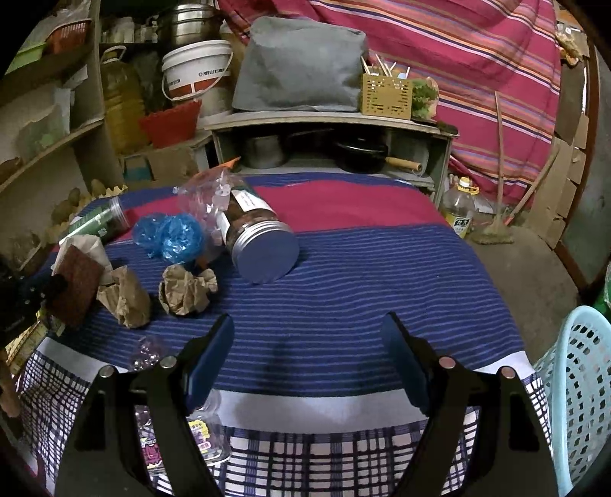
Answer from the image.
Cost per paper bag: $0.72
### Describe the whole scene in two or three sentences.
A table covered with a striped cloth stands in a cluttered storage or kitchen area, with a jar, crumpled brown paper, and plastic items gathered on its left side. Behind it are shelves and a low stand holding containers and pots, with a pink striped fabric hanging above. Two dark gripper fingers reach in from the bottom, and a light blue plastic basket is at the right.

### Can you tell how far the metal-lid jar at column 260, row 244 is from the camera, in cm? No need to be exact.
18 centimeters

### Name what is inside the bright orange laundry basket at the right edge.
The basket is light blue, not orange.

### I need to know: is the table at column 363, row 286 nearer the camera than the spot at column 221, row 422 is? Yes or no?
No

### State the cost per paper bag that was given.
$0.72

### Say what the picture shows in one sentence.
A robot-style gripper faces a cloth-covered table with a jar, crumpled paper and plastic items on it, in a cluttered room with shelves and a hanging striped fabric.

### the depth at the spot at column 472, row 374, in cm? No need to be exact.
6 centimeters

